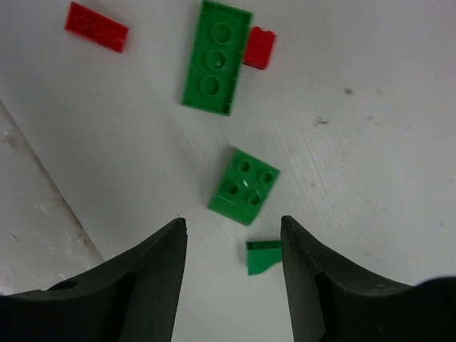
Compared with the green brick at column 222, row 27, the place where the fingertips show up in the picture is lower.
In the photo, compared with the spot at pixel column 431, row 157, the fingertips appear lower.
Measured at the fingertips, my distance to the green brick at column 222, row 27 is 12.3 centimetres.
